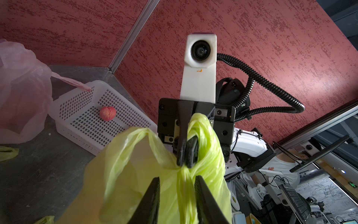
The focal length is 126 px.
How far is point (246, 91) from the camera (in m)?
0.21
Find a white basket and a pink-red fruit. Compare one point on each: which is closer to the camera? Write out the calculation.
White basket: pixel (77, 92), depth ~ 43.1 cm
Pink-red fruit: pixel (107, 113), depth ~ 52.8 cm
Depths: 43.1 < 52.8
Closer: white basket
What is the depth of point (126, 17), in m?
0.66
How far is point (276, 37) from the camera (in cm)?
58.8
